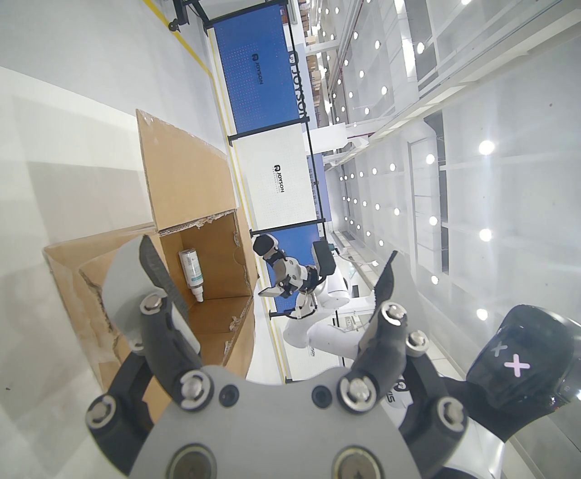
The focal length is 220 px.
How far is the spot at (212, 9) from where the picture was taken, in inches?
100.2 inches
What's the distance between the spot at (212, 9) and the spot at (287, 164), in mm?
2161 millimeters
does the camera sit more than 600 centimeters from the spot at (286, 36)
No
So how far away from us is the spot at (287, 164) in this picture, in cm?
302.3 centimeters
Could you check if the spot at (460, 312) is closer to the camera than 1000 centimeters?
Yes
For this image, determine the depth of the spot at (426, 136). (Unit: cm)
461.3 centimeters
